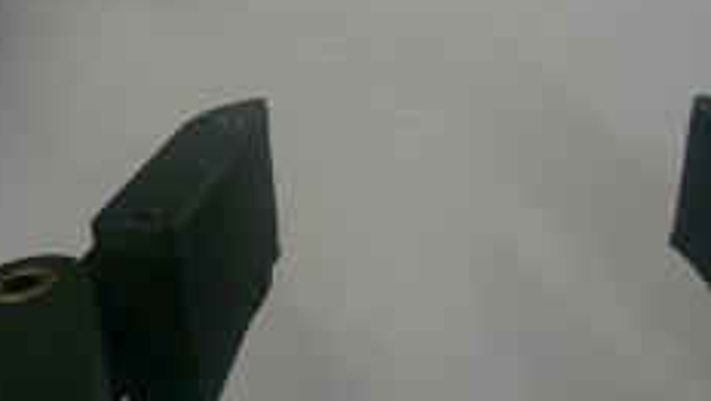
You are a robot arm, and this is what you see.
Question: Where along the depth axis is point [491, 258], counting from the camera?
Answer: Depth: 18.7 centimeters.

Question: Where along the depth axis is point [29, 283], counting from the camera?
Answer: Depth: 7.9 centimeters.

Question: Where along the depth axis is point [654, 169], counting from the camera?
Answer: Depth: 18.0 centimeters.

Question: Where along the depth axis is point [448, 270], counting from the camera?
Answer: Depth: 19.0 centimeters.

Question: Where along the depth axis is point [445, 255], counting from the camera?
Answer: Depth: 19.2 centimeters.

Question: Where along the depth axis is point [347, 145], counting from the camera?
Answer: Depth: 21.9 centimeters.

